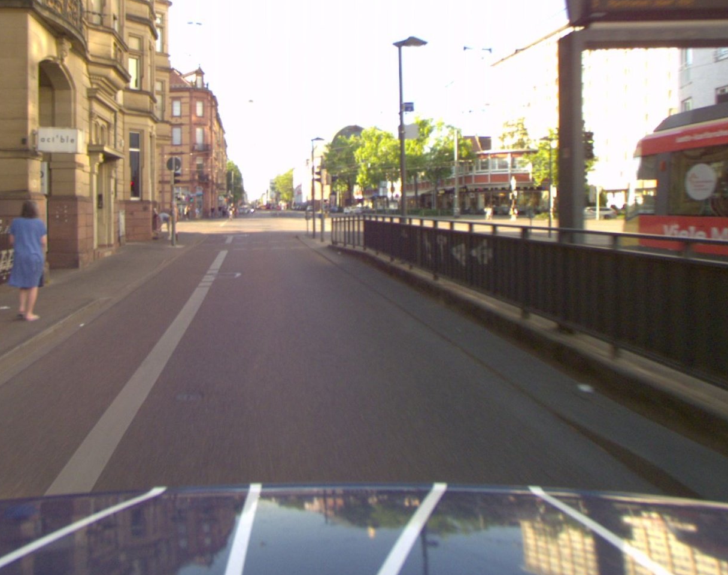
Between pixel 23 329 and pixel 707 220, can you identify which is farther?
pixel 707 220

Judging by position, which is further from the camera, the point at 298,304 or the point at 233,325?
the point at 298,304

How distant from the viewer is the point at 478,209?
75.7m

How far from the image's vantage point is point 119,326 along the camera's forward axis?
7.51m

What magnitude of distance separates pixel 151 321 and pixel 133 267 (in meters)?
6.93

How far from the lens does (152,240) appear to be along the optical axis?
22116mm

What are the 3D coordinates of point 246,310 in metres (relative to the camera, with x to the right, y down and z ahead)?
(-1.91, 0.37, 8.46)

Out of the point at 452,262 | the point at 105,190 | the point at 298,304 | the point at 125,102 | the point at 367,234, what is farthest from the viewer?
the point at 125,102

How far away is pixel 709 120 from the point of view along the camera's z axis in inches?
439

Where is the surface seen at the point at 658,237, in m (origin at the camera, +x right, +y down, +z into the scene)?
(5.71, -1.12, 12.44)

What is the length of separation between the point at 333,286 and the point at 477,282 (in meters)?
4.27

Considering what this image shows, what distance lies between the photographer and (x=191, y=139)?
211ft

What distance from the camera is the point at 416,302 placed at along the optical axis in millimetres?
9083

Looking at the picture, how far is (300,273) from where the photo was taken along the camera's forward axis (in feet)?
42.6

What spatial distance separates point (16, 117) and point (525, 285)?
30.7 ft

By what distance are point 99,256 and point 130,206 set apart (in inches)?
298

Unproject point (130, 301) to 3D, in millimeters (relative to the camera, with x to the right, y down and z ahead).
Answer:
(-4389, 302, 9601)

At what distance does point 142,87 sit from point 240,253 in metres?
9.11

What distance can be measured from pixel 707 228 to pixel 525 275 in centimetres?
680

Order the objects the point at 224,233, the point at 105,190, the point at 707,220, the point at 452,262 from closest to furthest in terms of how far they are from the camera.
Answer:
the point at 452,262
the point at 707,220
the point at 105,190
the point at 224,233

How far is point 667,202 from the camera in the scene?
39.6 ft

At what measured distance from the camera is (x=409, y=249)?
10095 mm

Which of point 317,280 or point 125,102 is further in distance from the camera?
point 125,102
